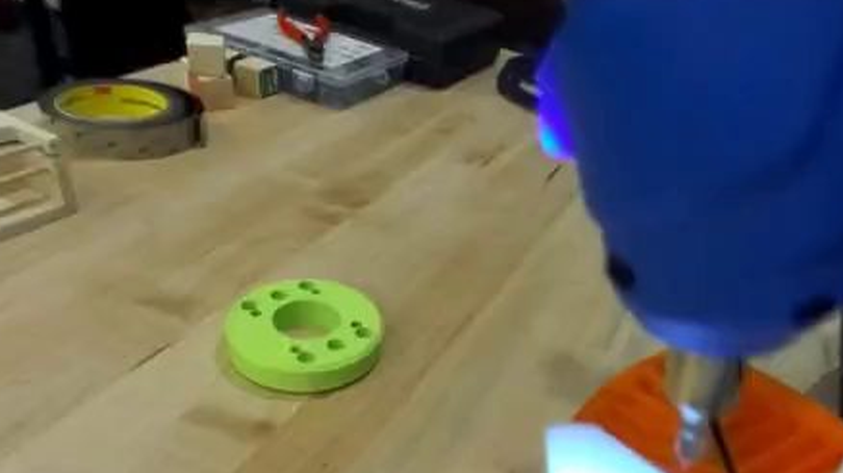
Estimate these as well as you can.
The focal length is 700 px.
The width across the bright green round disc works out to 8.4 centimeters.
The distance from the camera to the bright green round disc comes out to 42.2 centimeters.
